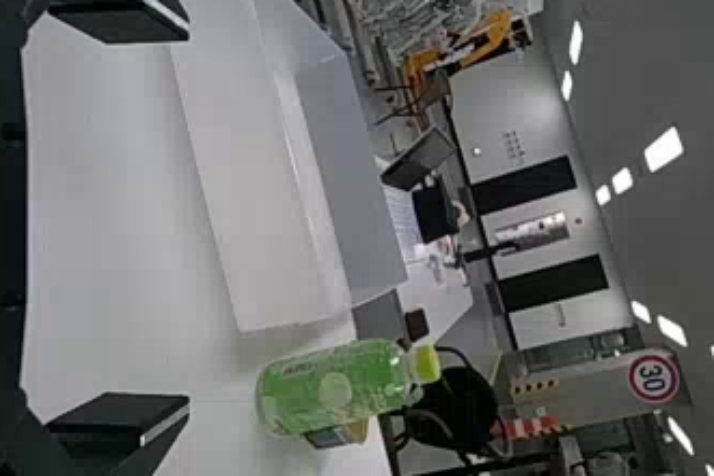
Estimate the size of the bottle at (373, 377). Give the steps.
Actual size ~ 15.9 cm
Edges: (256, 406), (438, 361)
Size in the image = sqrt((438 - 256)**2 + (406 - 361)**2) = 187 px
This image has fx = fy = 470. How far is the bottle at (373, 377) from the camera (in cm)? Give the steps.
Depth = focal length * actual size / size in the image = 470 * 15.9 / 187 = 40.0 cm
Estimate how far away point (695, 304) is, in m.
5.462
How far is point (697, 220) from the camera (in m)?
4.732
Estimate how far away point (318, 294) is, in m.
0.381
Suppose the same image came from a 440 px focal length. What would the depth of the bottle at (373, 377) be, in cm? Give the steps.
Depth = focal length * actual size / size in the image = 440 * 15.9 / 187 = 37.4 cm
